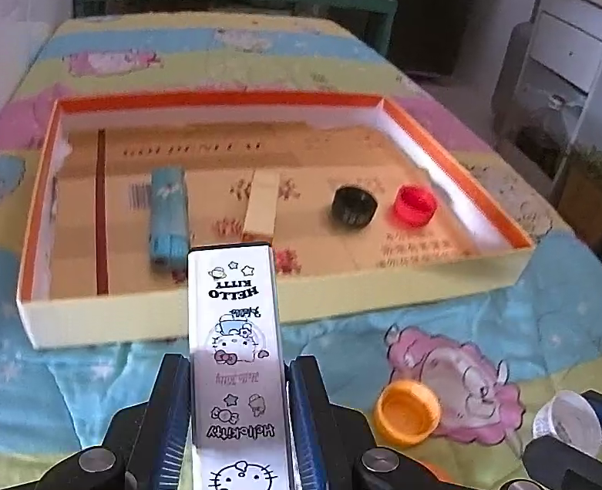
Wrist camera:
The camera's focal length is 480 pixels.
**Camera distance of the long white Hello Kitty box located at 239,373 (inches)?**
4.7 in.

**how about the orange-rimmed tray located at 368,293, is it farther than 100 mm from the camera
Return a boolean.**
True

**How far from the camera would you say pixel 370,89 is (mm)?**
553 mm.

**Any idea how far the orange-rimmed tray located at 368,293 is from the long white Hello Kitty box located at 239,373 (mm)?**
142 mm.

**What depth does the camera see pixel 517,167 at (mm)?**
1596 mm.

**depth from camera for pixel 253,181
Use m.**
0.304 m.

